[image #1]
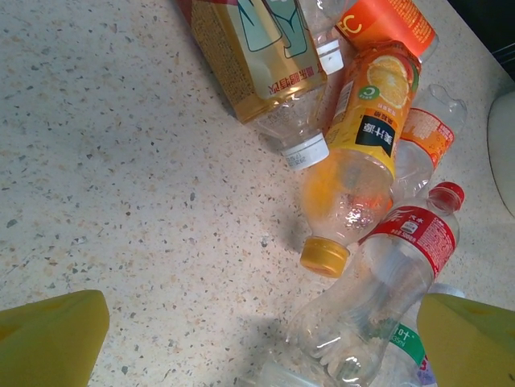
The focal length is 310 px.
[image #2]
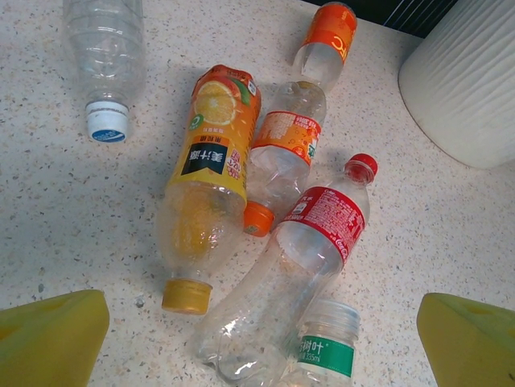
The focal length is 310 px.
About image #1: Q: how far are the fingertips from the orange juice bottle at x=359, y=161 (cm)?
Approx. 15.1 centimeters
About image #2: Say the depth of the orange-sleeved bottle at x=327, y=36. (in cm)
Approx. 35.8 centimeters
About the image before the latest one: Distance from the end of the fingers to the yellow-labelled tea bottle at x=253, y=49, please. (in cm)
Approx. 14.4 centimeters
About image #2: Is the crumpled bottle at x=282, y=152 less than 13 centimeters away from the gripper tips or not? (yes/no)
No
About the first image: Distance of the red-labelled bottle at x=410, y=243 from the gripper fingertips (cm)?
Approx. 19.2 centimeters
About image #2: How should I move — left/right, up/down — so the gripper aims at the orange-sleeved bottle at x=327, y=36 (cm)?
Right 7.4 centimeters; up 7.0 centimeters
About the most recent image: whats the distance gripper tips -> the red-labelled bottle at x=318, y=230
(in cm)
Approx. 14.8 centimeters
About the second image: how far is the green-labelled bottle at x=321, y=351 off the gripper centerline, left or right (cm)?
Right 4.1 centimeters
